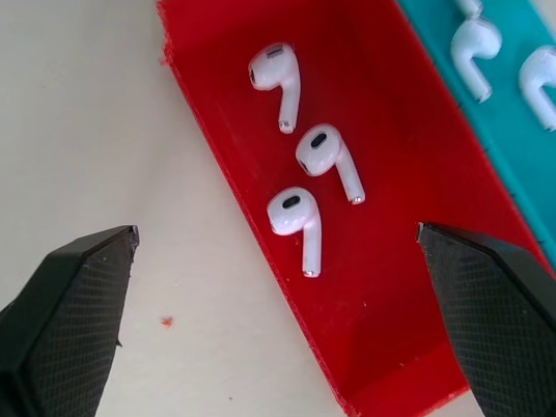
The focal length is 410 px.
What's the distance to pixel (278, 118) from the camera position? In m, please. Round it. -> The depth is 0.17 m.
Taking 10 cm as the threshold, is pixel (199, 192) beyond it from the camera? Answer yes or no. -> yes
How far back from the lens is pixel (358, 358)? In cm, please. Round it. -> Approximately 16 cm.
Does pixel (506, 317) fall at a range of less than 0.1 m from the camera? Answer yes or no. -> yes
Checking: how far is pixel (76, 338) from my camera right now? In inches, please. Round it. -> Depth: 3 in.
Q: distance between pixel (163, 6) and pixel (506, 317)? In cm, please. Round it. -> About 14 cm, straight-line.
